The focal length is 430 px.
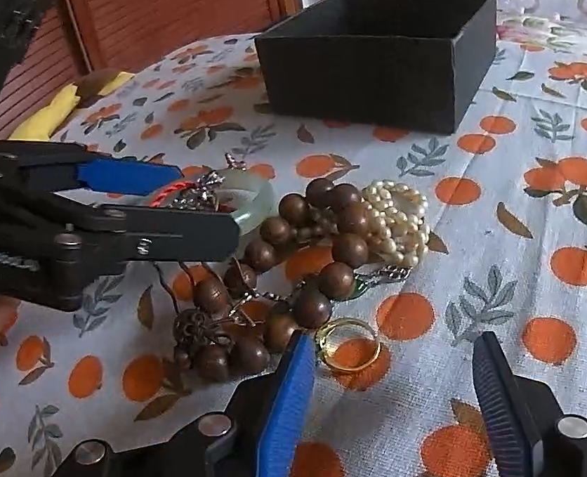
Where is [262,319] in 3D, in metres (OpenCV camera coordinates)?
(-0.012, 0.031, 0.164)

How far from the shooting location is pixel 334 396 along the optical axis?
137 millimetres

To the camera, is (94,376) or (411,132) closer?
(94,376)

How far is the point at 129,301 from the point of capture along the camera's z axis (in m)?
0.196

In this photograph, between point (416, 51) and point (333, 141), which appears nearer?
point (416, 51)

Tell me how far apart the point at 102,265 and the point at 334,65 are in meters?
0.175

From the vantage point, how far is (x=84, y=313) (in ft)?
0.649

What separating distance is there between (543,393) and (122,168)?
0.705 feet

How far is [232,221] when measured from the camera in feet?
0.521

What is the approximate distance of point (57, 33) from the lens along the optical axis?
801 mm

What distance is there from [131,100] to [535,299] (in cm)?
40.2

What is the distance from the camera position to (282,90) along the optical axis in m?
0.271

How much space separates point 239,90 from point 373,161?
0.168 metres

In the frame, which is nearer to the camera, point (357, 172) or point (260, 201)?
point (260, 201)

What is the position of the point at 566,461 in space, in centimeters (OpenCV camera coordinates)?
(4.6, 4.1, 5.8)

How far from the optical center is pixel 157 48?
1019 millimetres

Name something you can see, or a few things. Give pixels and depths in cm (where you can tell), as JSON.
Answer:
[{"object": "yellow cloth", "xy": [59, 107], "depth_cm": 59.1}, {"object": "gold ring", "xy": [353, 346]}]

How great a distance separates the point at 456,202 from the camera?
187mm
